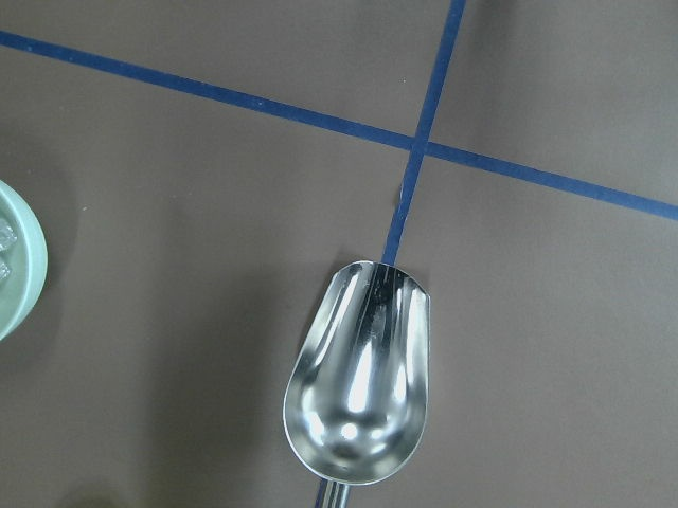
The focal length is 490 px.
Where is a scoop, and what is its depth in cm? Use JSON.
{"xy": [356, 396], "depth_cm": 33.7}
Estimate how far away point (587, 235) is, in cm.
35.8
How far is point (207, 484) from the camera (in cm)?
37.1
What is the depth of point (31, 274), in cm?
32.9
